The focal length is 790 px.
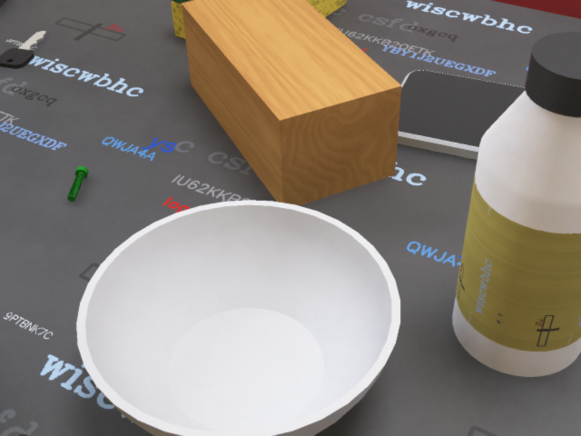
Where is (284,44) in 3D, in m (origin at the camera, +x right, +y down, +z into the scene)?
(-0.003, -0.088, 0.401)

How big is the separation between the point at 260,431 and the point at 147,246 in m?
0.102

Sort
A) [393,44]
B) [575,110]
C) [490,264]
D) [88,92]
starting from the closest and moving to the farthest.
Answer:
[575,110] → [490,264] → [88,92] → [393,44]

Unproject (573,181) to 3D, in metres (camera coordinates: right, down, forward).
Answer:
(0.088, -0.011, 0.246)

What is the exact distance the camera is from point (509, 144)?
256mm

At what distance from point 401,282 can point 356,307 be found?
44 mm

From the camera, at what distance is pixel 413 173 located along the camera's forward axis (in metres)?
0.402

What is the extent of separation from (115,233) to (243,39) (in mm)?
119

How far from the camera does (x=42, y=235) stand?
373mm

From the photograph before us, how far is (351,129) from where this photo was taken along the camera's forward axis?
0.370 m

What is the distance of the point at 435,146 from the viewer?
411 mm

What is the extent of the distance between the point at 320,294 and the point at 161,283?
6.5 centimetres

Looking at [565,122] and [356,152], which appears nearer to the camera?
[565,122]

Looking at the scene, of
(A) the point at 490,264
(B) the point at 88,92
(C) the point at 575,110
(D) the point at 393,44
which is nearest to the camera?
(C) the point at 575,110

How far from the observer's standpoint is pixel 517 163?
25.3 centimetres

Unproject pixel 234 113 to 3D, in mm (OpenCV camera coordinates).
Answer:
(-29, -54, 408)

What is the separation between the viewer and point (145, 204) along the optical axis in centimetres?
38.8

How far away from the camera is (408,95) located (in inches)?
17.41

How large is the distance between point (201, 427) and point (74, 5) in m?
0.374

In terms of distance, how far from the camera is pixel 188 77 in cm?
47.9

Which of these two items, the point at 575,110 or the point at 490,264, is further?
the point at 490,264

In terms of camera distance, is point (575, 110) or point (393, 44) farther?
point (393, 44)

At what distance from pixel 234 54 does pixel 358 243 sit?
0.139 metres
